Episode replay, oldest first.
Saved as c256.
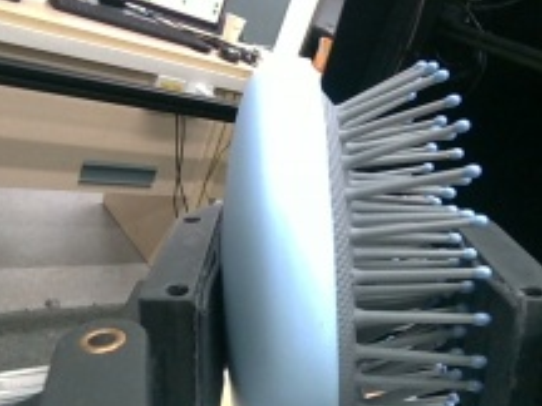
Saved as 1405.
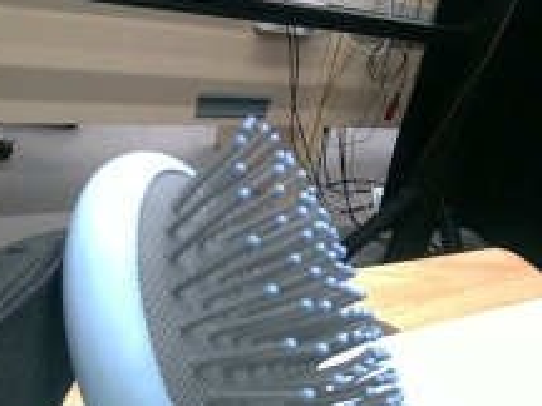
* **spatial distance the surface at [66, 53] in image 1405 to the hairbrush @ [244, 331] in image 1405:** 4 ft
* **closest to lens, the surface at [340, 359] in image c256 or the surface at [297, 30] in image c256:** The surface at [340, 359] in image c256
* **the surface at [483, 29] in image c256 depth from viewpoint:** 4 ft
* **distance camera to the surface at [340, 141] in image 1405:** 6 ft
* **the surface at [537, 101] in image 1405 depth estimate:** 5 ft
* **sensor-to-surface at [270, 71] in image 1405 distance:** 5 ft
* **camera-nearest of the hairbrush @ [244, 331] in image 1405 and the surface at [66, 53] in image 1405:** The hairbrush @ [244, 331] in image 1405
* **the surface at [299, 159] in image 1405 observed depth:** 5 ft
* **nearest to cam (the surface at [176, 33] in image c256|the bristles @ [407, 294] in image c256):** The bristles @ [407, 294] in image c256
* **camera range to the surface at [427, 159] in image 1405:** 5 ft
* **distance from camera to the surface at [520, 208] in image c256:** 4 ft
